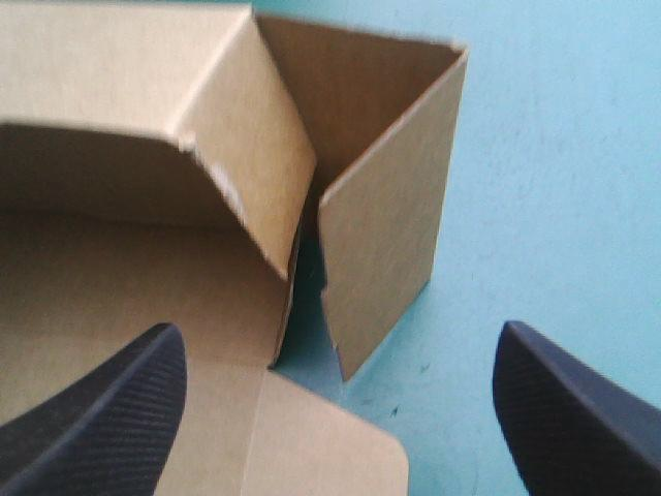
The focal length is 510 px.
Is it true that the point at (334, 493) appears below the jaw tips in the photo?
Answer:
Yes.
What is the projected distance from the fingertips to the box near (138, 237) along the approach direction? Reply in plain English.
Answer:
Roughly 26.2 cm.
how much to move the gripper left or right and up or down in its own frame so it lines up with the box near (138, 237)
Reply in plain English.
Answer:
Move the gripper 14.9 cm to the left and 7.6 cm down.
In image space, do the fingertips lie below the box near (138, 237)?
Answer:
Yes.
